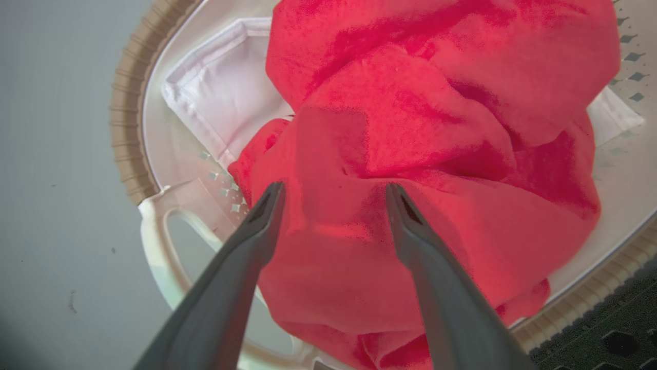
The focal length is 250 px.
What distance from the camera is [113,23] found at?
257mm

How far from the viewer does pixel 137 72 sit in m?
0.12

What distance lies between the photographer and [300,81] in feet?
0.47

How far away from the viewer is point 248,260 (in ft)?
0.25

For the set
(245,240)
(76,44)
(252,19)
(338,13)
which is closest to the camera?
(245,240)

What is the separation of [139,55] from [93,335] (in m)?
0.42

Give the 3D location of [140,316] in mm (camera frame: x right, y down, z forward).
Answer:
(-260, 165, 323)

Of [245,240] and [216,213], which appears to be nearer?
[245,240]

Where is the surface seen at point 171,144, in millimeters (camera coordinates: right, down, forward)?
(-94, -30, 143)

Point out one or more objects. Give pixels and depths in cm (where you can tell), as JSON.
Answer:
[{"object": "red clothing", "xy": [410, 128]}, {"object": "white lining sheet", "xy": [226, 92], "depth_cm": 16.4}]

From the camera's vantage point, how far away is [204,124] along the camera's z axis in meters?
0.16

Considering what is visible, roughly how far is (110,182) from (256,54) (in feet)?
0.86

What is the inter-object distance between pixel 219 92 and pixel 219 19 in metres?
0.04

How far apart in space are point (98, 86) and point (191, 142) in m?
0.23

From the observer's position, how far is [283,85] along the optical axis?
0.493 ft

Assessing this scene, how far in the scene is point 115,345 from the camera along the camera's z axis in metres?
0.33

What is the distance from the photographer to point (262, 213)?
0.304ft
